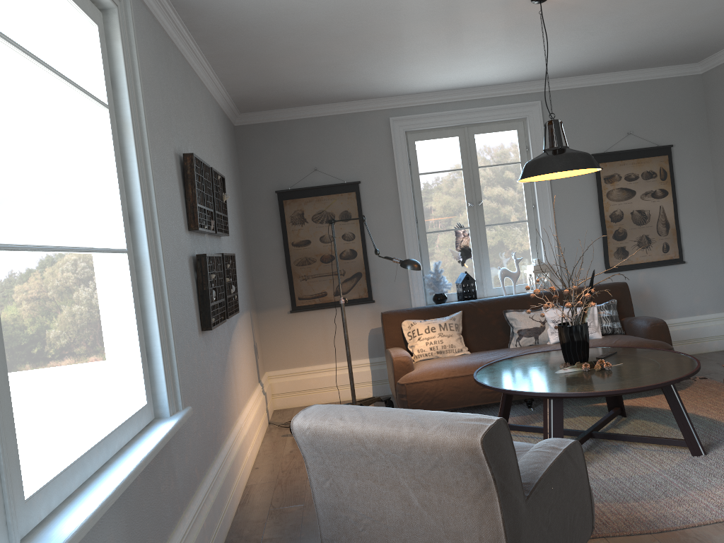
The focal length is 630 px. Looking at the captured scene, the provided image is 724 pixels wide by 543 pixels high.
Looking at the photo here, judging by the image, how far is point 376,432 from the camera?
6.67ft

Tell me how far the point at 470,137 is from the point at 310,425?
4297 millimetres

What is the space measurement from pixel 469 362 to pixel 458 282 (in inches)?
49.7

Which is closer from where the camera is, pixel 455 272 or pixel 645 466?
pixel 645 466

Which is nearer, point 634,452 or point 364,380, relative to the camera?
point 634,452

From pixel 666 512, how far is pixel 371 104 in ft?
13.7

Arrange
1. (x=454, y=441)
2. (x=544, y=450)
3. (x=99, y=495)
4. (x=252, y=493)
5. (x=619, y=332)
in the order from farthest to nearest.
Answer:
1. (x=619, y=332)
2. (x=252, y=493)
3. (x=544, y=450)
4. (x=454, y=441)
5. (x=99, y=495)

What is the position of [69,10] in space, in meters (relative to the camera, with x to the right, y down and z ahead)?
(-1.15, -1.01, 2.47)

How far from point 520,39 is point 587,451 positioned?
2.87 meters

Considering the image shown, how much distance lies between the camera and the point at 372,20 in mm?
3820

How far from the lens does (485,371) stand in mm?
4044

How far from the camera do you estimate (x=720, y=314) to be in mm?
6025

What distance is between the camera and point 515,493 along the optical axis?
6.30 ft

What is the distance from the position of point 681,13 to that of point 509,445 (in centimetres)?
384

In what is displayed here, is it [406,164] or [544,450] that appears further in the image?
[406,164]

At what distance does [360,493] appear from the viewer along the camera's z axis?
2177 mm

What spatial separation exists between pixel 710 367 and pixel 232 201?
14.1ft

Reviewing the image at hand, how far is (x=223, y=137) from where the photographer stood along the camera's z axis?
5.05m

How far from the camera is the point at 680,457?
345 cm

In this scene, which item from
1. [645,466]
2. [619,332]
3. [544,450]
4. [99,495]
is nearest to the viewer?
[99,495]

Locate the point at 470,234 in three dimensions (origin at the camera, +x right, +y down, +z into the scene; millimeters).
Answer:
(1029, -313, 5946)

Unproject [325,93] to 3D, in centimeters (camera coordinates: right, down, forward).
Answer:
(-31, -149, 538)

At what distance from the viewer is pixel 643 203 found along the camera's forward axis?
19.5ft
